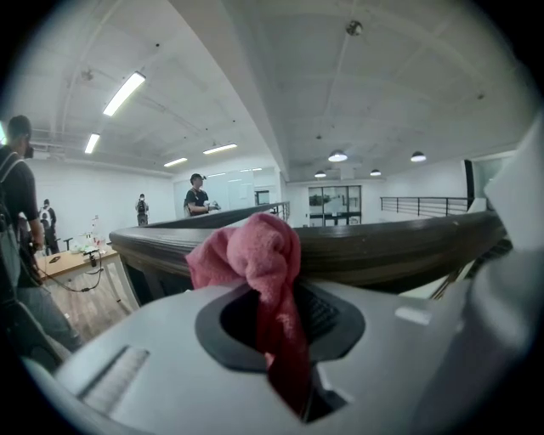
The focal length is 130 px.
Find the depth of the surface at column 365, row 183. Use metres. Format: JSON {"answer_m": 6.74}
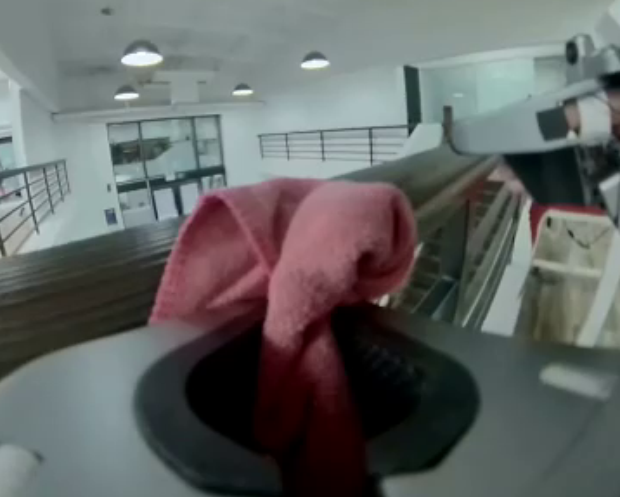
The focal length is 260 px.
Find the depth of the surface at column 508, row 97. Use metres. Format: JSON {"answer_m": 3.96}
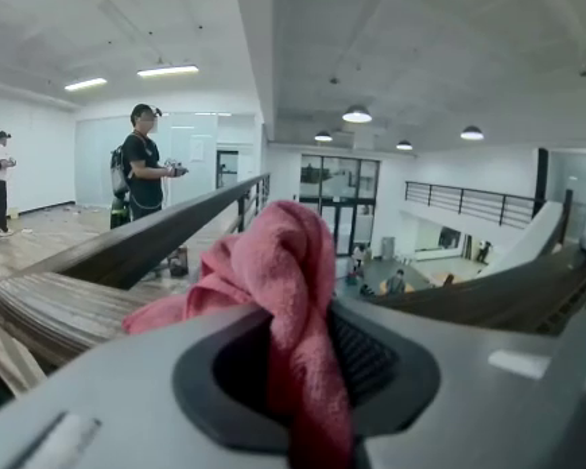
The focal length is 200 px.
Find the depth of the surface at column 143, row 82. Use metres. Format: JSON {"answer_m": 3.23}
